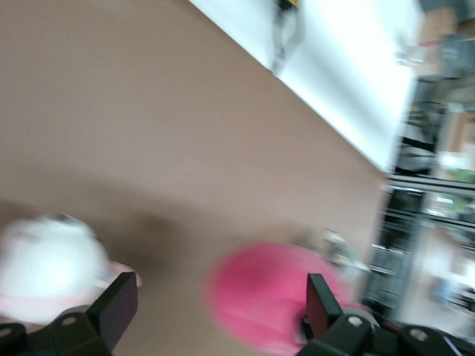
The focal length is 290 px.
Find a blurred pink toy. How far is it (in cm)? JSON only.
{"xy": [267, 297], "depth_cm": 25.2}
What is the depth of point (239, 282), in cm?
27.4
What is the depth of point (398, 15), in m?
1.018
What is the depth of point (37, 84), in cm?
37.6
